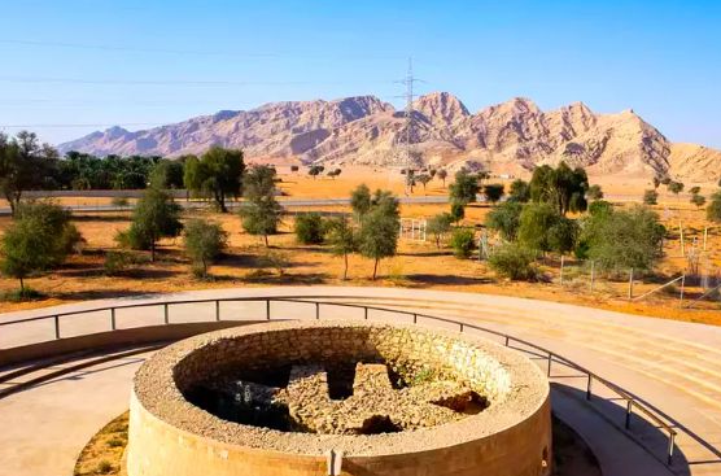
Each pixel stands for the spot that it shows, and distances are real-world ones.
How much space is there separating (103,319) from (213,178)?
36830 millimetres

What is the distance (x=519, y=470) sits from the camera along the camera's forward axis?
1147 centimetres

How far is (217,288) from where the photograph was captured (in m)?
28.1

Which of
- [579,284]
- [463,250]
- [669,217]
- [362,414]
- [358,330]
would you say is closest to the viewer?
[362,414]

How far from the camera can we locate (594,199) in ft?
245

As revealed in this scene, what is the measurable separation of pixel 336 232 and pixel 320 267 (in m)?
2.16

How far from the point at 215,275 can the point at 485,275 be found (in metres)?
13.5

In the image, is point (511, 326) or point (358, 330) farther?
point (511, 326)

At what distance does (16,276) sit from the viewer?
90.3 ft

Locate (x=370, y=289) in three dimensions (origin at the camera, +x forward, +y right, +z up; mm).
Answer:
(28054, 427, -2274)

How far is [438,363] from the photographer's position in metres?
17.6

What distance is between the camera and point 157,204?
35.9 metres

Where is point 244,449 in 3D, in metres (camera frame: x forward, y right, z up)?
(10.18, -1.85, -3.37)

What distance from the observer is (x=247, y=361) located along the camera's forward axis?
56.8ft

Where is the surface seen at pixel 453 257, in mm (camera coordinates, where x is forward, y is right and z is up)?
(38834, 5613, -1188)

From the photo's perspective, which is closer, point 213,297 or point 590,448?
point 590,448

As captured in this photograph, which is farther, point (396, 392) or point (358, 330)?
point (358, 330)

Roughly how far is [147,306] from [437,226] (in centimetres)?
2386

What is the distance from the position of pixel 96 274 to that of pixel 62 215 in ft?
15.4

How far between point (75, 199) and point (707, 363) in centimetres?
6625

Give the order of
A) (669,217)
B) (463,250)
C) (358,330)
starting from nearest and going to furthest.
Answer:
(358,330)
(463,250)
(669,217)

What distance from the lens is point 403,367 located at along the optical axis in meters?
18.1

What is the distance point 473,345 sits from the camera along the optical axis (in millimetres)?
16602
